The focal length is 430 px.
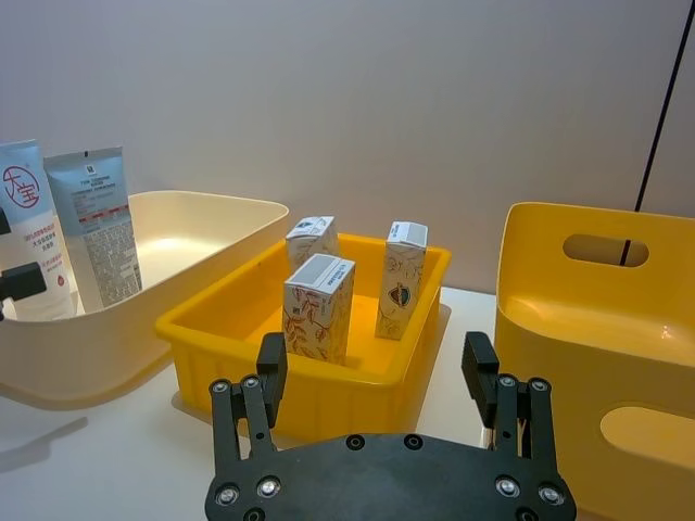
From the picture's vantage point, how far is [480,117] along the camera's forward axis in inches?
17.83

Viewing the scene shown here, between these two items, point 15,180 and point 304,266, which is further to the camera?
point 15,180

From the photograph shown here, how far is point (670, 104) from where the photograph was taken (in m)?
0.39

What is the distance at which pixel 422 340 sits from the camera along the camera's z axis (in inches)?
14.61

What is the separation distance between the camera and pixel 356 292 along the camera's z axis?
1.631 ft

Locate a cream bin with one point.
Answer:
(234, 230)

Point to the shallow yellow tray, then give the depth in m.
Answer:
[189, 342], 0.281 m

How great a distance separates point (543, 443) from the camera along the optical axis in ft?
0.42

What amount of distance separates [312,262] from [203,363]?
104mm

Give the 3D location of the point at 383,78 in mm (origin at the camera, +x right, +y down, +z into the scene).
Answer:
(38, -202, 472)

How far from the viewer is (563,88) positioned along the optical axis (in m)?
0.42

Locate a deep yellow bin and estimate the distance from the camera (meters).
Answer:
[586, 325], 0.453 meters

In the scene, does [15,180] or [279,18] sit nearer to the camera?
[15,180]

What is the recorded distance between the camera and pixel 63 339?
0.965 feet

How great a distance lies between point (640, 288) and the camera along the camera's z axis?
0.44 m

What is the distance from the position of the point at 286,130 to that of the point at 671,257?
17.66 inches

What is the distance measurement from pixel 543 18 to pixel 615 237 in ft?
0.75

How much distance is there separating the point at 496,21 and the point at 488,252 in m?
0.24

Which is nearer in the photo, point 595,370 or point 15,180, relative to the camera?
point 595,370

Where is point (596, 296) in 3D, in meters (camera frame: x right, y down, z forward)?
(0.271, 0.040, 0.464)
